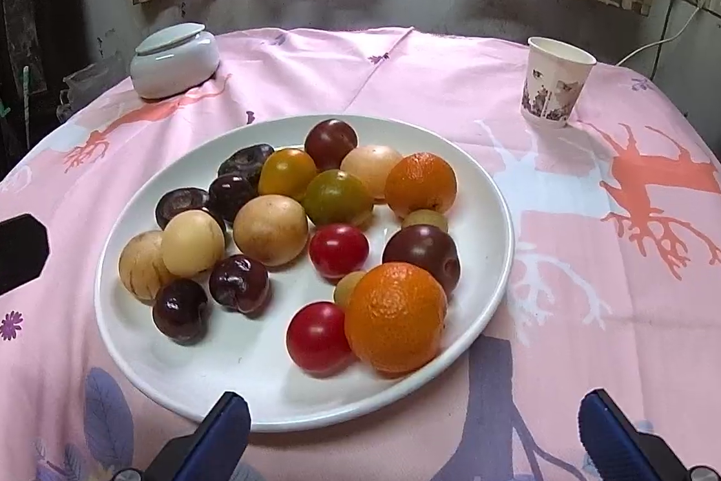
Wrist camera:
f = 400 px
If the camera were focused on the paper cup, would switching to the tomato at (316, 339) mean focusing farther away?
Answer:
No
After turning this image 90 degrees to the left, is the paper cup in the bottom or top half?
Answer:
Top
If the lens is focused on the paper cup, should I tell the photographer to turn the focus nearer or farther to sharpen the orange at (398, 307)?
Answer:
Nearer
Which of the paper cup or the orange at (398, 307) would a right-to-left scan of the image pass over first?
Answer:
The paper cup
Taking image rows numbered from the top, is the row of the paper cup minus the row of the orange at (398, 307) negative or positive?
Answer:
Negative
